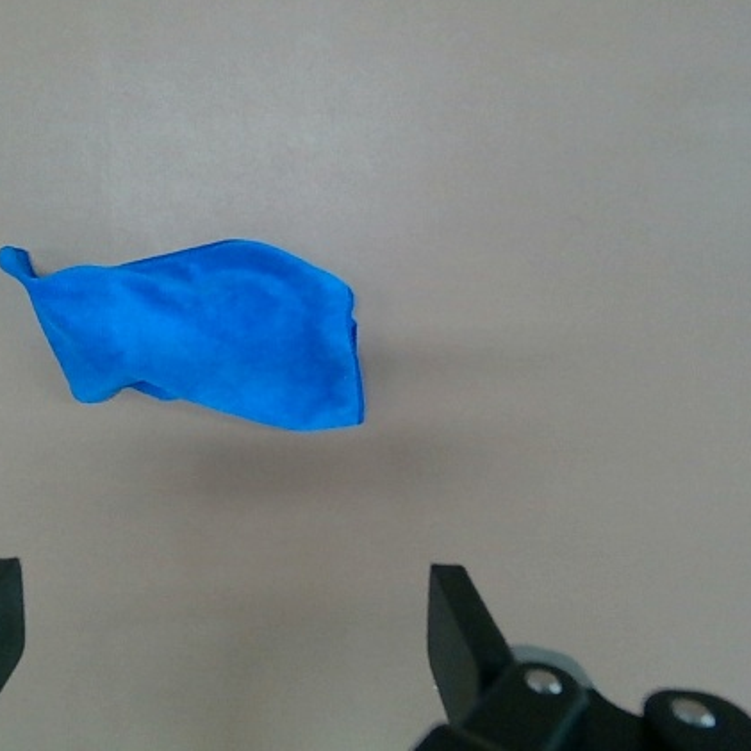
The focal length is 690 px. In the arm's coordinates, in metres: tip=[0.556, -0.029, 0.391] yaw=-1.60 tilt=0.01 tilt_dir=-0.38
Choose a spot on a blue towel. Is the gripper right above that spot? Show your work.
Blue towel: pixel (234, 327)
Where the gripper would land: (256, 351)
Offset right in the image ≈ -0.017 m
Offset up in the image ≈ 0.020 m
Image right, in the arm's axes = (cos(yaw), sin(yaw)) = (cos(-1.60), sin(-1.60)) = (-0.029, -1.000)
Image up, in the arm's axes = (-sin(yaw), cos(yaw)) = (1.000, -0.029)
Move = offset right · image right + offset up · image up = -0.017 · (-0.029, -1.000) + 0.020 · (1.000, -0.029) = (0.020, 0.016) m
Goal = tip + move = (0.556, -0.029) + (0.020, 0.016) = (0.576, -0.013) m
Length of the move = √(0.020² + 0.016²) = 0.026 m
Lined up (within 0.02 m)? 0.026 ≥ 0.02, so no
